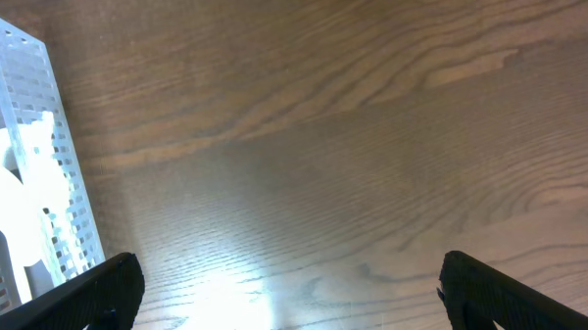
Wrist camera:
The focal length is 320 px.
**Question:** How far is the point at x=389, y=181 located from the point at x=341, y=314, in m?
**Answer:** It's about 0.170 m.

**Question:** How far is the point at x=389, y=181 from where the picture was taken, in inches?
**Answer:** It's about 14.8 in away.

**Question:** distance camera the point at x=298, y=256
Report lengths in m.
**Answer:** Its depth is about 0.374 m.

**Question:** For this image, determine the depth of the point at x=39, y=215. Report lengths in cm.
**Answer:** That's 26.4 cm.

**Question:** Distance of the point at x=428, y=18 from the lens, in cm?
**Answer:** 36.3 cm from the camera.

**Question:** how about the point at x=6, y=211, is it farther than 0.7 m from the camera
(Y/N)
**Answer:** N

